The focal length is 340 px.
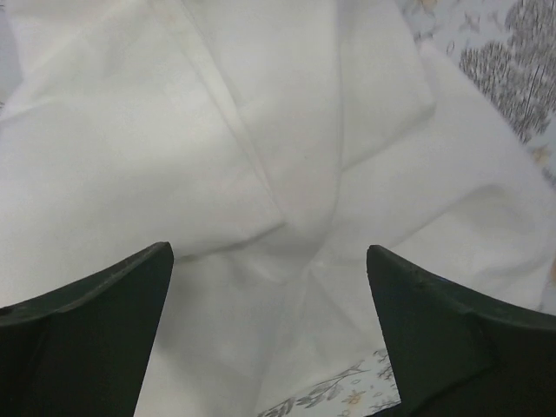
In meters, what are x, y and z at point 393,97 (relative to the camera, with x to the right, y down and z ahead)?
(0.073, -0.068, 0.202)

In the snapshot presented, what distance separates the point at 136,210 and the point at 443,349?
0.603 ft

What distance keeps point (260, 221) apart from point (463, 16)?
0.169 m

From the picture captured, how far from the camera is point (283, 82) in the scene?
0.646 feet

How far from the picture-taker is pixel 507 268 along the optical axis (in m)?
0.228

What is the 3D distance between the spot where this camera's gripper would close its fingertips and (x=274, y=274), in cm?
8.4

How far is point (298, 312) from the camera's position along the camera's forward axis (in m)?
0.238

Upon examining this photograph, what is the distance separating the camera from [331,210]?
220mm

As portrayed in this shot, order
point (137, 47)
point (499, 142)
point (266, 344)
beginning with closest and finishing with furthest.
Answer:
1. point (137, 47)
2. point (499, 142)
3. point (266, 344)

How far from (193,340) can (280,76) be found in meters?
0.184

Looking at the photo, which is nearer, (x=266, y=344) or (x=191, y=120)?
(x=191, y=120)

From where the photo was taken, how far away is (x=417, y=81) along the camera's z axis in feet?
0.654

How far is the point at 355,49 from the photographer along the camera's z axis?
0.637 feet

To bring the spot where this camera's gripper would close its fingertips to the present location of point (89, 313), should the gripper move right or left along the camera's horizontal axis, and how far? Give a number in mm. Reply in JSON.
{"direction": "left", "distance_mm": 44}

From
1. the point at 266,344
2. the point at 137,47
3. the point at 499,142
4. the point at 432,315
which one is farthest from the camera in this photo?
the point at 266,344

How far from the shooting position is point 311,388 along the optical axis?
25.7 cm

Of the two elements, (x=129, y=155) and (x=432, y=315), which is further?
(x=129, y=155)

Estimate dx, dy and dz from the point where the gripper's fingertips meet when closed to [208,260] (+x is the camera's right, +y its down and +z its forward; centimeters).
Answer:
(-4.0, 1.4, 7.4)

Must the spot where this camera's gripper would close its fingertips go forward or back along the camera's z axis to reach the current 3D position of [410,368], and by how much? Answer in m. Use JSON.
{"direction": "back", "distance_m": 0.046}

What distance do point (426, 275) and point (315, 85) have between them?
134 mm

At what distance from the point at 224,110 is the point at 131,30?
0.214 feet

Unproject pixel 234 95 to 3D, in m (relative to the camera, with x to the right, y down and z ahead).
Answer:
(-0.021, -0.068, 0.197)

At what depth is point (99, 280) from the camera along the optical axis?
0.324 feet

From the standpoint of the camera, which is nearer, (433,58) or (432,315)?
(432,315)

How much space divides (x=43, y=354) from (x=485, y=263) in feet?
0.809

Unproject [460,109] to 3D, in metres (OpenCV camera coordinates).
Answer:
(0.113, -0.062, 0.203)

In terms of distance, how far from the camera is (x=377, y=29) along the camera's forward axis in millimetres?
192
